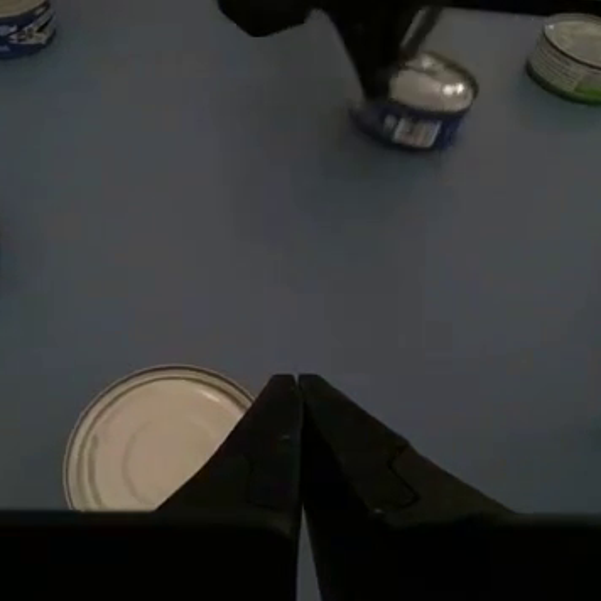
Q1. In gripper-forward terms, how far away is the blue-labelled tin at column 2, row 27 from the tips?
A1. 35.5cm

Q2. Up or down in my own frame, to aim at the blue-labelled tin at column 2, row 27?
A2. up

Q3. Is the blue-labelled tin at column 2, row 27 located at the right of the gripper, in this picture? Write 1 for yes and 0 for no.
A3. 0

